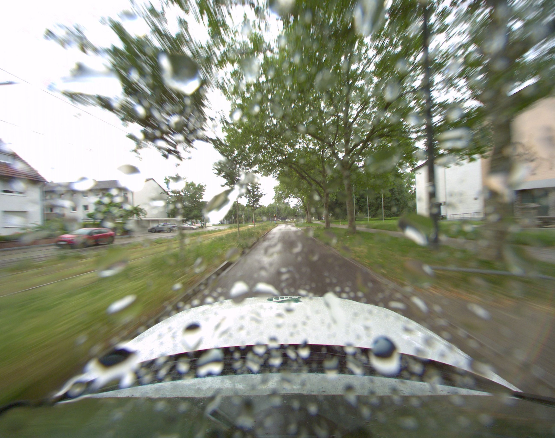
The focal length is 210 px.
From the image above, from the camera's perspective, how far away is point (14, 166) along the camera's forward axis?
19.6 m

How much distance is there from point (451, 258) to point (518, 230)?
34.6ft

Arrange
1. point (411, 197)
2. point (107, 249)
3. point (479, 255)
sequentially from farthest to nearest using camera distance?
point (411, 197)
point (107, 249)
point (479, 255)

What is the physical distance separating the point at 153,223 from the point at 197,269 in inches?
1554

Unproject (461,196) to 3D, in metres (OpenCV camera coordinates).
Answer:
(24.38, -2.88, 28.10)

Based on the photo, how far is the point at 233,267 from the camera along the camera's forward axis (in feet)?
21.9

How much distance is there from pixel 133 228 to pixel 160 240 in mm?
11678

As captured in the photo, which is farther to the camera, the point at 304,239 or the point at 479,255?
the point at 304,239

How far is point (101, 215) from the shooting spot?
24.2m

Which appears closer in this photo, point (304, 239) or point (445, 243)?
point (445, 243)

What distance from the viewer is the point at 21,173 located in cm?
1959

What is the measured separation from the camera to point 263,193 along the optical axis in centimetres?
2132

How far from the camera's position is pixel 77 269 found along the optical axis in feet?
25.2

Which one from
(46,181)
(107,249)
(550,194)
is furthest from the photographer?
(550,194)

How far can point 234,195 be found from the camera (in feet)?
45.0

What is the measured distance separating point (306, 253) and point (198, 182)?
53.0 m

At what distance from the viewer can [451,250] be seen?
7.75 meters

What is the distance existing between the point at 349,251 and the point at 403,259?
8.93ft

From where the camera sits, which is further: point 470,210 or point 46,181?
point 470,210

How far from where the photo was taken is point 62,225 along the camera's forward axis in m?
24.4

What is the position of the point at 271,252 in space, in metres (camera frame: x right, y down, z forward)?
(-0.47, 1.62, 9.87)

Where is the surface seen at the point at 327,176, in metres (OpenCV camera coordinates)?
(6.65, -5.84, 30.06)

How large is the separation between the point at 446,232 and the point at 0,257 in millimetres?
26727
